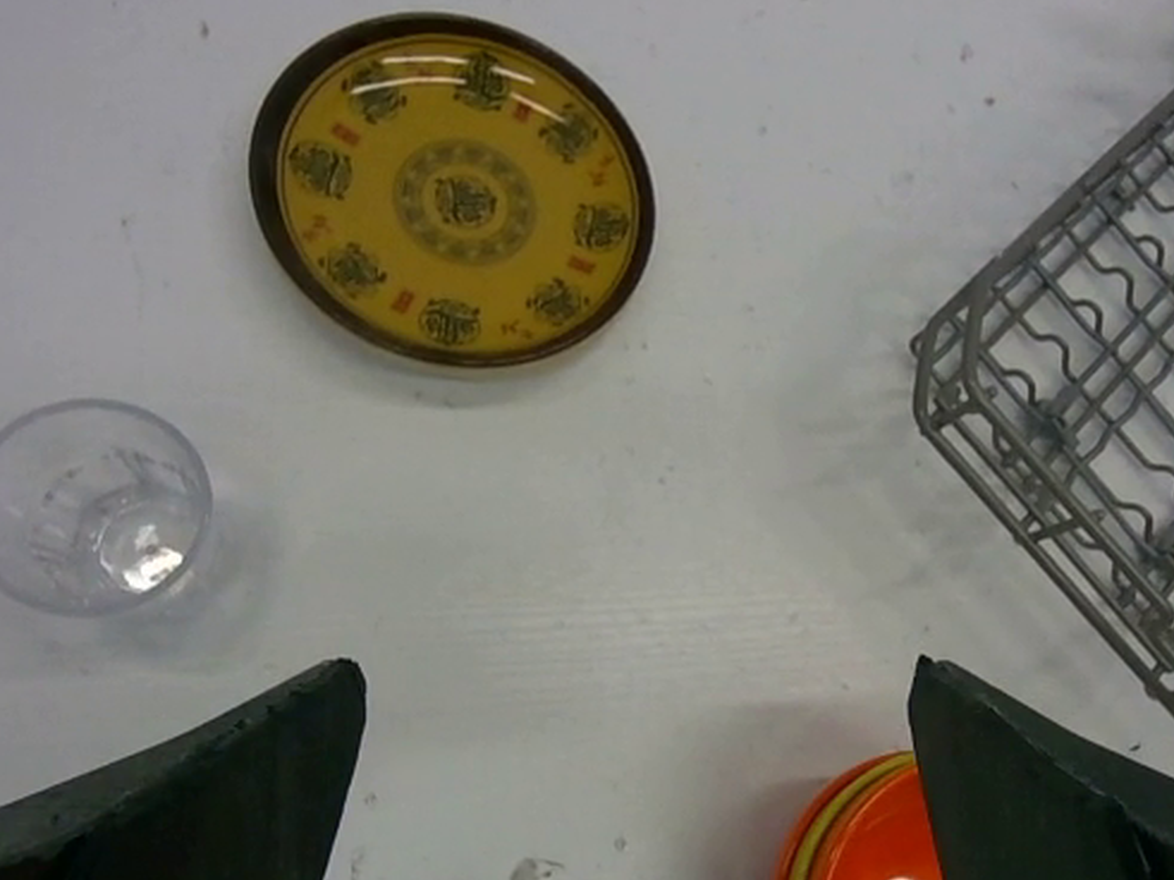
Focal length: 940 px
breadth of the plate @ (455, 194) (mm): 151
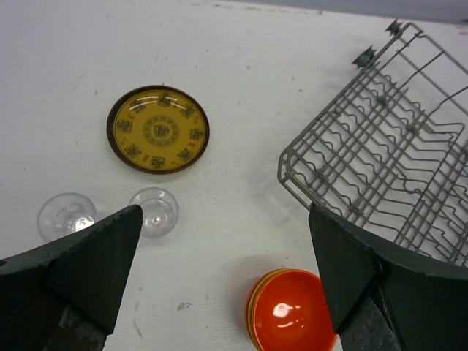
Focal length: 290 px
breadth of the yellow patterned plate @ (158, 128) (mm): 149
